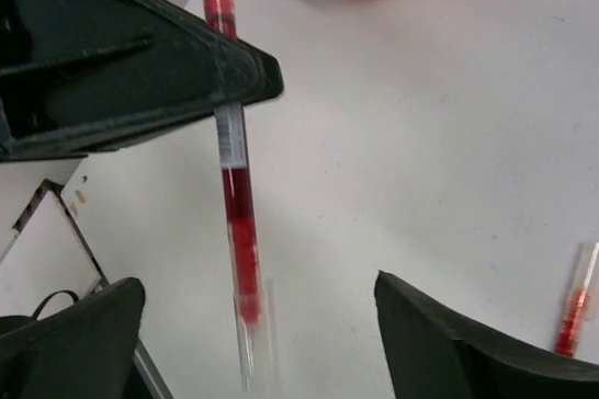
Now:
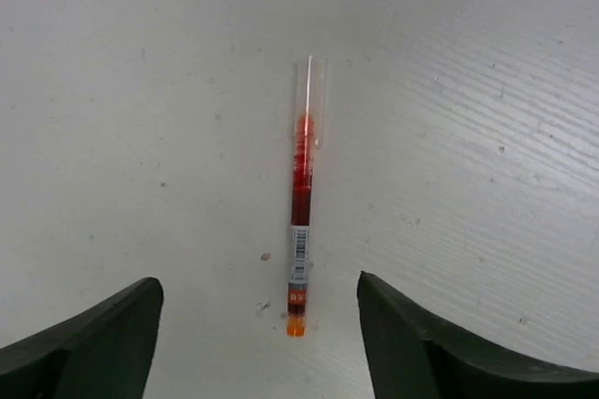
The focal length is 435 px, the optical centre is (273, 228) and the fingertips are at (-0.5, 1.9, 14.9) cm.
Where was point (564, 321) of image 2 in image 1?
out of view
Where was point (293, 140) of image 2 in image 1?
[564, 307]
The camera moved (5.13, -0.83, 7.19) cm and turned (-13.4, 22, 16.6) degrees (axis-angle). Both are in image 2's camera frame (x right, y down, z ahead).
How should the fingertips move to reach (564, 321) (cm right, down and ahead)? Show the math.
Same point in image 1: out of view, so can't triangulate
Estimated depth ≈ 20.2 cm
Right of the camera ≈ 13.7 cm
Down from the camera ≈ 4.4 cm
From the fingertips = (right, down, depth) - fingertips = (13.7, 4.4, 20.2) - (-0.5, 1.9, 14.9) = (14.2, 2.5, 5.3) cm
Between the fingers? no
